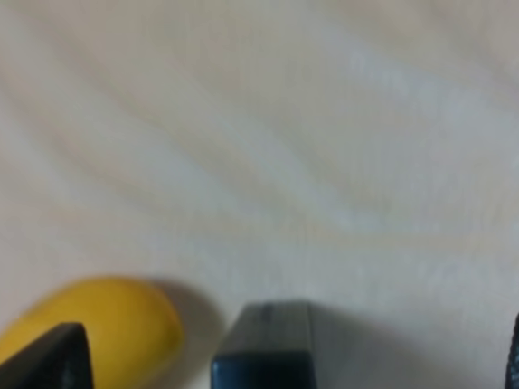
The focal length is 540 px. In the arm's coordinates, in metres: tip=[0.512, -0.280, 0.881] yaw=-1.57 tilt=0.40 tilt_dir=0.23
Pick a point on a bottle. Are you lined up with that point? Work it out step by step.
Bottle: pixel (264, 361)
Where the gripper would land: (316, 279)
Gap right in the picture ≈ -0.012 m
Gap up in the picture ≈ -0.010 m
Picture right, in the arm's axes = (cos(yaw), sin(yaw)) = (cos(-1.57), sin(-1.57)) = (0.001, -1.000)
Picture up, in the arm's axes = (-sin(yaw), cos(yaw)) = (1.000, 0.001)
Move = gap right * picture right + gap up * picture up = -0.012 * (0.001, -1.000) + (-0.010) * (1.000, 0.001) = (-0.010, 0.012) m
Target = tip + move = (0.512, -0.280) + (-0.010, 0.012) = (0.502, -0.268) m
Length of the move = sqrt((-0.010)^2 + 0.012^2) = 0.016 m
Lined up (within 0.02 m)? 0.016 < 0.02, so yes
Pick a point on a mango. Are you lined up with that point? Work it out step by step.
Mango: pixel (108, 335)
Where the gripper would land: (316, 279)
Gap right in the picture ≈ -0.090 m
Gap up in the picture ≈ -0.019 m
Picture right, in the arm's axes = (cos(yaw), sin(yaw)) = (cos(-1.57), sin(-1.57)) = (0.001, -1.000)
Picture up, in the arm's axes = (-sin(yaw), cos(yaw)) = (1.000, 0.001)
Move = gap right * picture right + gap up * picture up = -0.090 * (0.001, -1.000) + (-0.019) * (1.000, 0.001) = (-0.019, 0.090) m
Target = tip + move = (0.512, -0.280) + (-0.019, 0.090) = (0.493, -0.190) m
Length of the move = sqrt((-0.019)^2 + 0.090^2) = 0.092 m
Lined up (within 0.02 m)? 0.092 >= 0.02, so no
